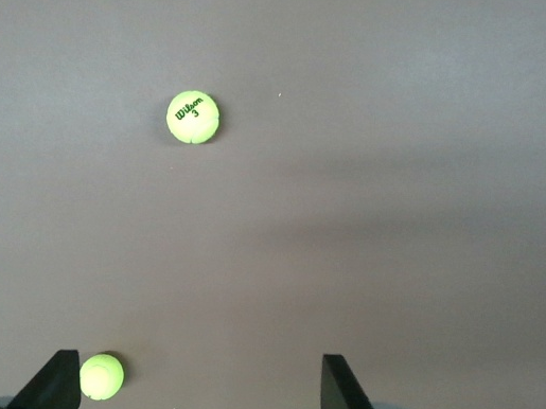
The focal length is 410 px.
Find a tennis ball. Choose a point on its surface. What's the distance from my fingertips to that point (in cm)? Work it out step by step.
Where the fingertips would meet: pixel (201, 377), depth ≈ 16.4 cm
Tennis ball: pixel (192, 111), depth ≈ 51.8 cm
Forward = object depth - fingertip depth = 51.8 - 16.4 = 35.4 cm
Right of the fingertips ≈ -3.3 cm
Down from the fingertips ≈ -20.1 cm
Total distance = sqrt(forward^2 + right^2 + down^2) = sqrt(35.4^2 + (-3.3)^2 + (-20.1)^2) = 40.8 cm
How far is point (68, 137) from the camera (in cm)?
58.7
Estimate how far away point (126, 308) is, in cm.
64.7
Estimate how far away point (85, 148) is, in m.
0.591
